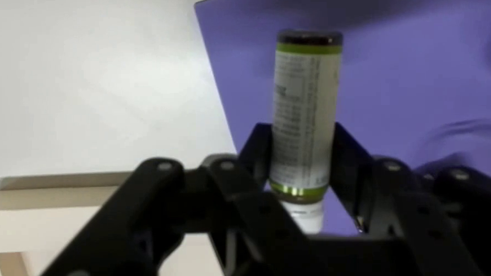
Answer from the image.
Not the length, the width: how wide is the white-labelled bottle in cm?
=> 2.3
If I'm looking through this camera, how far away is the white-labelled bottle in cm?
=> 14.7
